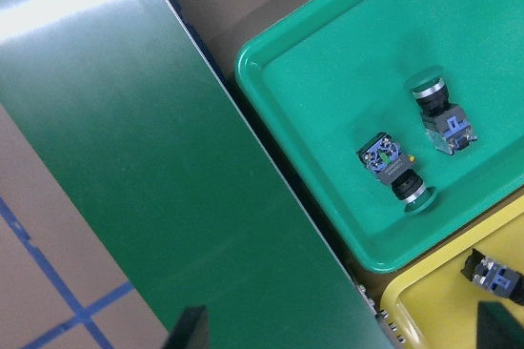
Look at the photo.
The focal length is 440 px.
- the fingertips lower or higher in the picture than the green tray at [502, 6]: lower
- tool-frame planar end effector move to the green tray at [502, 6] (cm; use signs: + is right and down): (18.2, -17.3)
